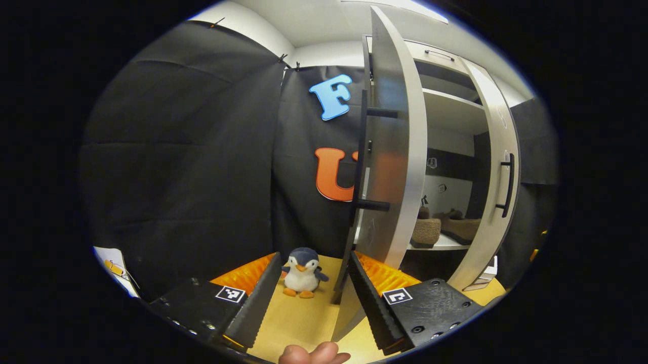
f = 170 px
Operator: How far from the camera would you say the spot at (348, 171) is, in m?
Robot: 0.829 meters
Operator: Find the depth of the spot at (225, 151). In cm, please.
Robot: 55.3 centimeters
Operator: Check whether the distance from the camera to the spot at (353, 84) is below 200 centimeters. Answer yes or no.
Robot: Yes
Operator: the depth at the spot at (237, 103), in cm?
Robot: 55.1 centimeters
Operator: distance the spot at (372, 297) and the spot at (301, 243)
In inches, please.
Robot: 37.8 inches
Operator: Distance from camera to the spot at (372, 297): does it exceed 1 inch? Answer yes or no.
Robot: Yes
